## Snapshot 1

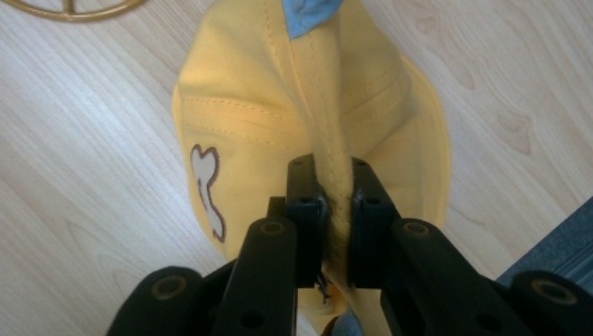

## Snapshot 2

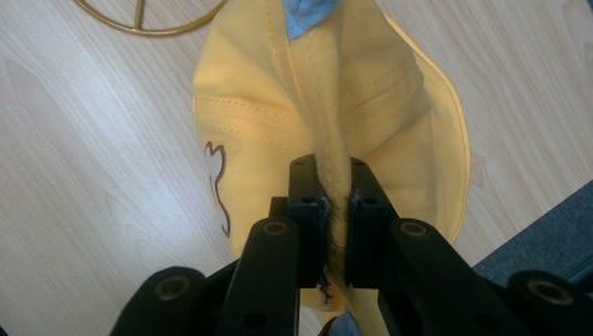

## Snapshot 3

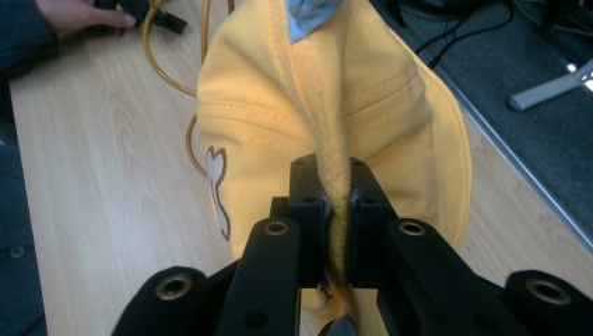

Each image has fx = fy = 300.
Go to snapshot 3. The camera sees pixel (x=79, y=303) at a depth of 32.3 centimetres.
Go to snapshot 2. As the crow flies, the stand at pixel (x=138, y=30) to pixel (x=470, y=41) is 29.7 centimetres.
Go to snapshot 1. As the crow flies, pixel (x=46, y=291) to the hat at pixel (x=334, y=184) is 23.9 centimetres.
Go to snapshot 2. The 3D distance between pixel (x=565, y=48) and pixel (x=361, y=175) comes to 34.1 centimetres.
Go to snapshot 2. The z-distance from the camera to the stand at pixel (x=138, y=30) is 24.8 centimetres.
